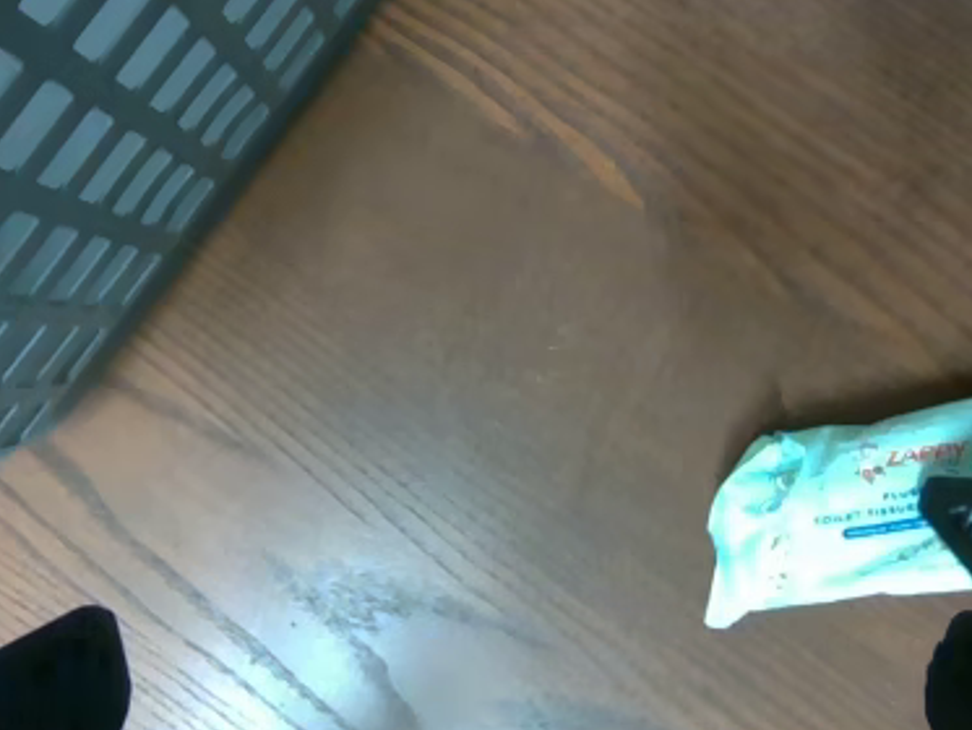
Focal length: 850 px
Question: Does the teal wipes packet lie closer than 40 cm to the tips of the claw? Answer in JSON.
Answer: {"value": true}

